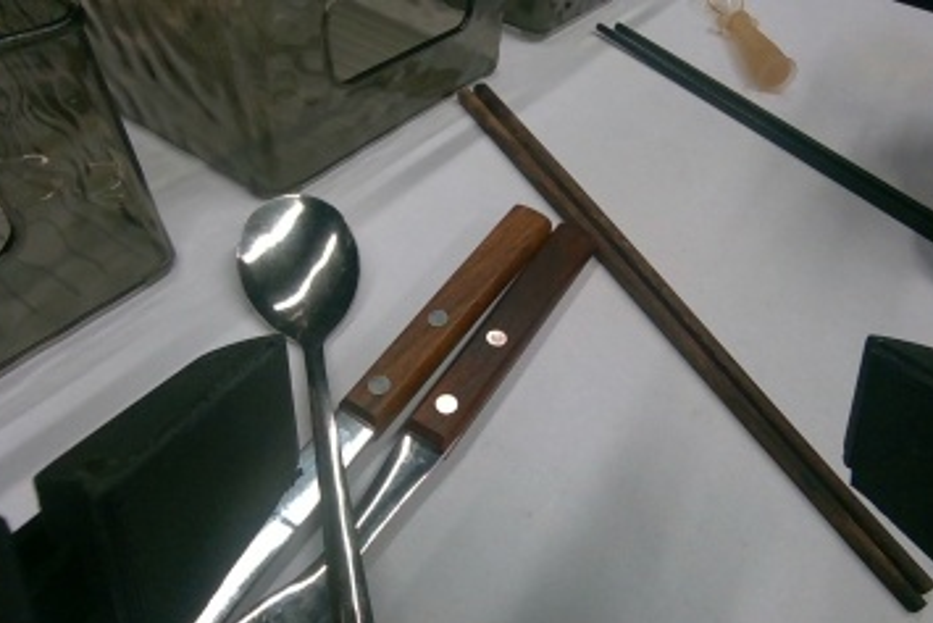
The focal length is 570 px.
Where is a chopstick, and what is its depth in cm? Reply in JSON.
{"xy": [879, 550], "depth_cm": 14.6}
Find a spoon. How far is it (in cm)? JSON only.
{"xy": [298, 256], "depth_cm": 17.4}
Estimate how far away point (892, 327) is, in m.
0.206
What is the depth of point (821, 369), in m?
0.188
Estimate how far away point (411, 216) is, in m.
0.211
